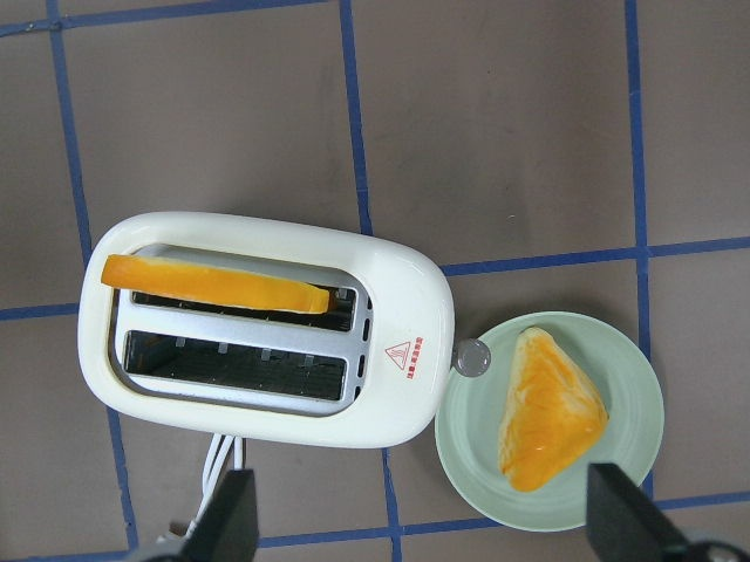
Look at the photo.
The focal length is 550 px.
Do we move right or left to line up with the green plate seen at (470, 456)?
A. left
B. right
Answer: B
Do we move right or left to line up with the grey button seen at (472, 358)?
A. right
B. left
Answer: A
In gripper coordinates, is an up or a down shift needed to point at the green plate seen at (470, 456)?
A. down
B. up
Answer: A
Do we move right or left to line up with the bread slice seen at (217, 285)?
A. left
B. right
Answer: A
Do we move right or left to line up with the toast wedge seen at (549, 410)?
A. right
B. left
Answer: A
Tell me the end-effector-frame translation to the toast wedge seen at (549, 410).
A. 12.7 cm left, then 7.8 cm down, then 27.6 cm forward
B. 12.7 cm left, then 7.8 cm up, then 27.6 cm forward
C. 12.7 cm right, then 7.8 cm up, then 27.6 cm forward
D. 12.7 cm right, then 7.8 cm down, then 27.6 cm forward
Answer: D
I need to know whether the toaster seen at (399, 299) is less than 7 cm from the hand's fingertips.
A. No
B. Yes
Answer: A
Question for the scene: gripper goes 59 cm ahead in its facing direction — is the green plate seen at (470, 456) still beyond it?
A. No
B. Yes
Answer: A
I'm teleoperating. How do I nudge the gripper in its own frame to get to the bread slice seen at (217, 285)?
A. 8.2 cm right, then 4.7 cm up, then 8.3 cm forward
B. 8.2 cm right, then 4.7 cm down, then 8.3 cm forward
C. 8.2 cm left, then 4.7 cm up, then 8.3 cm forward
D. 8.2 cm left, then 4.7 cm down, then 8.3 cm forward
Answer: C
